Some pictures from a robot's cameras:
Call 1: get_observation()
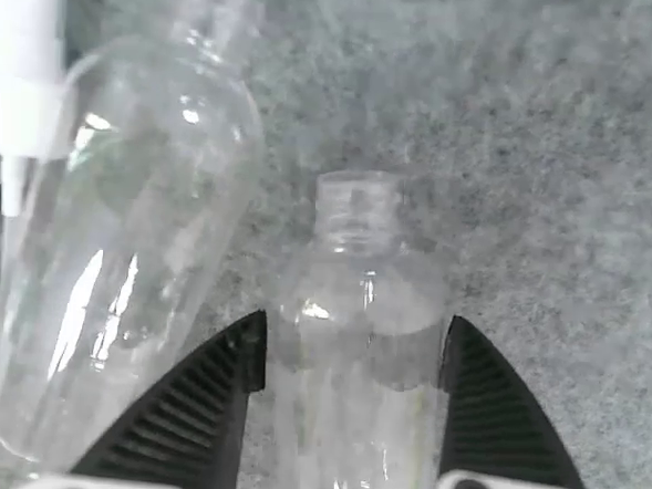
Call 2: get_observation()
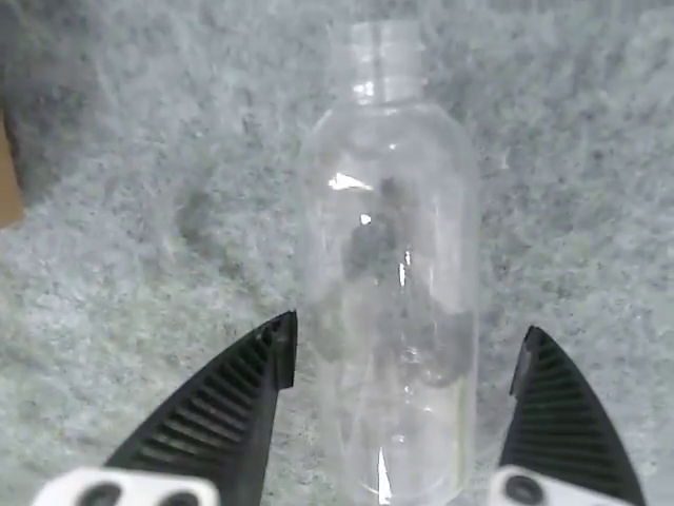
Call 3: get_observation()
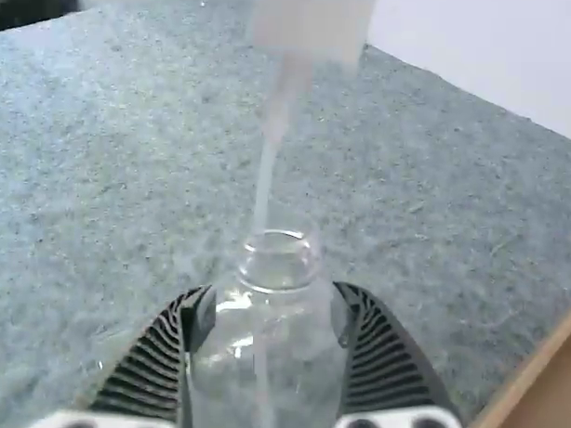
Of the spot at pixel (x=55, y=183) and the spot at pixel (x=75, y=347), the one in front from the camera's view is the spot at pixel (x=75, y=347).
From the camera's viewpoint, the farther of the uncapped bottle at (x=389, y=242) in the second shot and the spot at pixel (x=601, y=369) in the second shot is the spot at pixel (x=601, y=369) in the second shot.
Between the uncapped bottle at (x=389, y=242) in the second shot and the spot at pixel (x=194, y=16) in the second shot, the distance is 7.2 centimeters.
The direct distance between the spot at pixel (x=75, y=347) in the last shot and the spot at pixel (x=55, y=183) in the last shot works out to 12.5 centimeters.
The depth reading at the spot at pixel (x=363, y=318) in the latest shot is 10.5 centimeters.
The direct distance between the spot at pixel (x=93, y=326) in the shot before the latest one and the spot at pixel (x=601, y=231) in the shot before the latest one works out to 15.1 centimeters.
